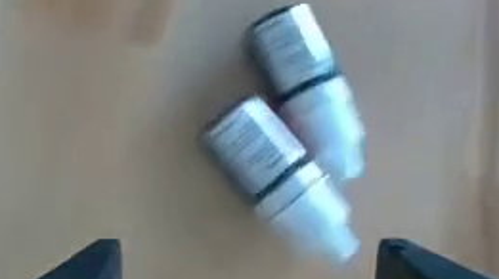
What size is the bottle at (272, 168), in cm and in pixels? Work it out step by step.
Real size ≈ 4.9 cm
Edges: (227, 110), (344, 261)
Size in pixels = √((344 - 227)² + (261 - 110)²) = 191 px
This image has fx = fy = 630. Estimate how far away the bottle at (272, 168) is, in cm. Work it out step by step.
Distance = focal length · real size / size in pixels = 630 · 4.9 / 191 = 16.2 cm
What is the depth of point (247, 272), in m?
0.16
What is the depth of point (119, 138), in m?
0.17
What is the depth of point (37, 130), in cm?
16.6
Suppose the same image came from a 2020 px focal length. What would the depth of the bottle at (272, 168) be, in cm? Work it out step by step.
Distance = focal length · real size / size in pixels = 2020 · 4.9 / 191 = 51.8 cm
